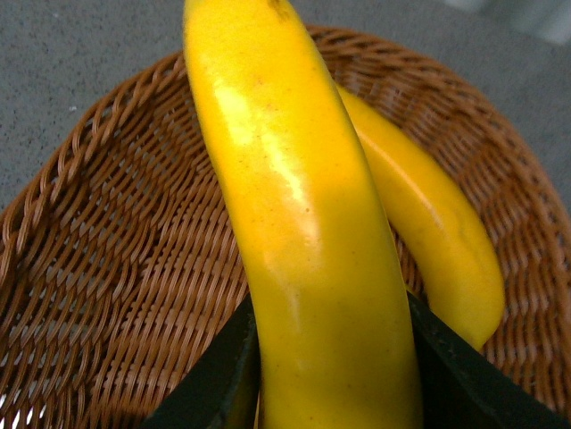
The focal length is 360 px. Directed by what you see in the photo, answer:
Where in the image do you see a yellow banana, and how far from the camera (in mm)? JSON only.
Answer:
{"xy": [295, 206], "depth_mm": 72}

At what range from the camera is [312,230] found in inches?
2.82

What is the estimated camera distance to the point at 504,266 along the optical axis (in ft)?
0.64

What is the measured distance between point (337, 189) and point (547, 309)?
0.16 metres

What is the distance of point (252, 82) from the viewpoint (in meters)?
0.08

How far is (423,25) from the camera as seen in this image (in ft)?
1.12

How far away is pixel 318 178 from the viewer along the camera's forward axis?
73 millimetres

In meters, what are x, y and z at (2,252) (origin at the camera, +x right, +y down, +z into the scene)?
(-0.112, 0.013, 0.139)

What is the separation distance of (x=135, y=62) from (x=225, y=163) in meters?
0.24

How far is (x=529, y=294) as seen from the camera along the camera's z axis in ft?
0.59

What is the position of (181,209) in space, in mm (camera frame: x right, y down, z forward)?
(-62, -5, 211)

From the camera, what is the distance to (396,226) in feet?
0.69

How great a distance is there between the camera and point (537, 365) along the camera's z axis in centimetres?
16.5

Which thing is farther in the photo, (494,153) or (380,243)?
(494,153)

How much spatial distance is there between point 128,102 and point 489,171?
0.674ft

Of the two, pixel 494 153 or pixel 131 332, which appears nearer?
pixel 131 332

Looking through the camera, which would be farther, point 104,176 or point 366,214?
point 104,176

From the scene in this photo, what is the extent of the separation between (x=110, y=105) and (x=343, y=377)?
169 millimetres
